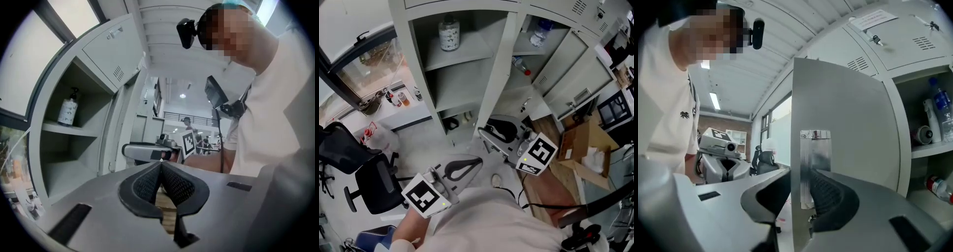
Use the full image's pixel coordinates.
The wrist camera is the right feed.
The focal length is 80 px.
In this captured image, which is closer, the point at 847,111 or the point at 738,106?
the point at 847,111

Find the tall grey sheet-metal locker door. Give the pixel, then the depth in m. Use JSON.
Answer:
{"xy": [845, 117], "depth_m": 0.119}

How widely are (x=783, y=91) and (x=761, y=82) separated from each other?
0.680 metres

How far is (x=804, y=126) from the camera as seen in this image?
0.382 ft

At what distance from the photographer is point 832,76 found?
13.3 cm

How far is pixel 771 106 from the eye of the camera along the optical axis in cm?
305.6

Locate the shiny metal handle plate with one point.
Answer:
(815, 151)

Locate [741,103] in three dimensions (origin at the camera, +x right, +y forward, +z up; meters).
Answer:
(-2.203, 3.053, 0.941)

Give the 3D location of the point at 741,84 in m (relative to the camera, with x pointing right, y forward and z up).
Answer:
(-1.583, 2.093, 1.203)

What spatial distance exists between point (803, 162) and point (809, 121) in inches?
2.24

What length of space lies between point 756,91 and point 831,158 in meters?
2.958

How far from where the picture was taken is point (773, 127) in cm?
277.4

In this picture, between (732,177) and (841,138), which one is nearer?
(732,177)

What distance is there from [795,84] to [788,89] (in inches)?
85.67

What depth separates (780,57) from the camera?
4.659ft

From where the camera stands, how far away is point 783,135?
2.158 meters

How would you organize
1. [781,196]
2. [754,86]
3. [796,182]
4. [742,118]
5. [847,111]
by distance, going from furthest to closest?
[742,118] > [754,86] > [847,111] > [796,182] > [781,196]

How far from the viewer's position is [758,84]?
219.2cm

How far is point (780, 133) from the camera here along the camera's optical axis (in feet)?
7.543
